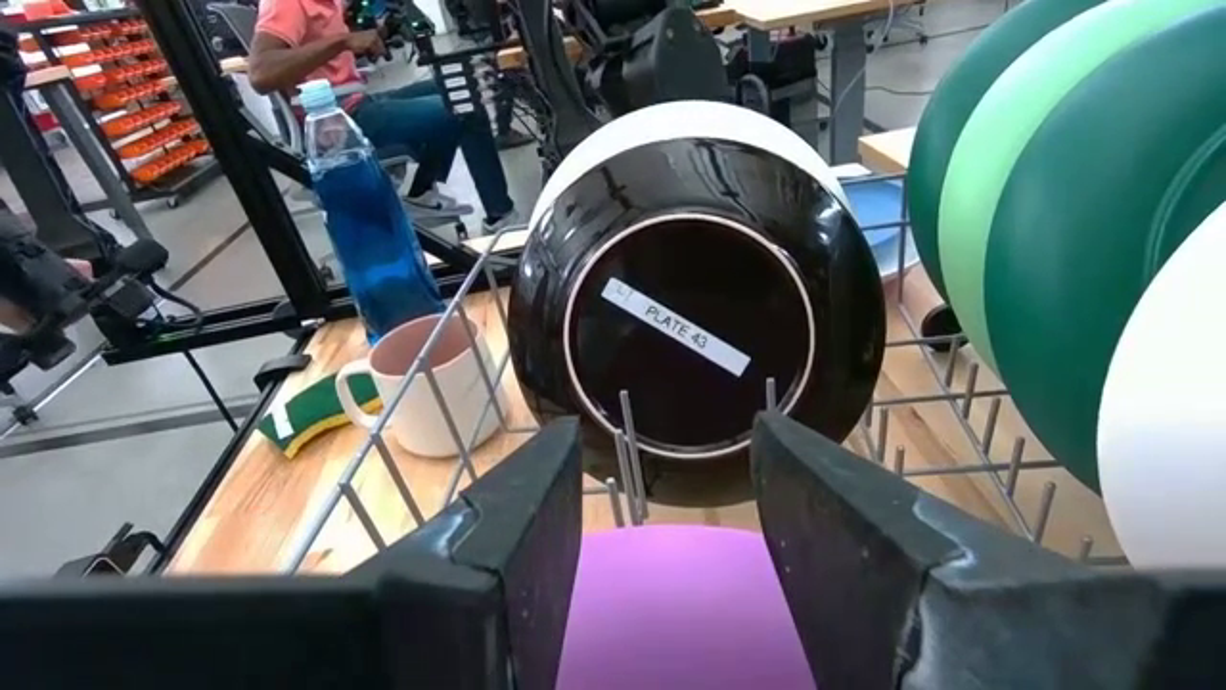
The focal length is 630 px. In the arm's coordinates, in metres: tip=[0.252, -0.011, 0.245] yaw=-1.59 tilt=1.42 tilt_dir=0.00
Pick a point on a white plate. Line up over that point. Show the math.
White plate: at (1163, 401)
Spot straight below the gripper: below the image
Gap right in the image ~ 0.171 m
Gap up in the image ~ 0.095 m
Image right, in the arm's axes = (cos(yaw), sin(yaw)) = (cos(-1.59), sin(-1.59)) = (-0.019, -1.000)
Image up, in the arm's axes = (-sin(yaw), cos(yaw)) = (1.000, -0.019)
Move = gap right * image right + gap up * image up = 0.171 * (-0.019, -1.000) + 0.095 * (1.000, -0.019) = (0.092, -0.173) m
Goal = tip + move = (0.252, -0.011) + (0.092, -0.173) = (0.344, -0.184) m
Length of the move = sqrt(0.092**2 + (-0.173)**2) = 0.196 m
Lined up before moving (within 0.02 m)? 0.196 >= 0.02, so no
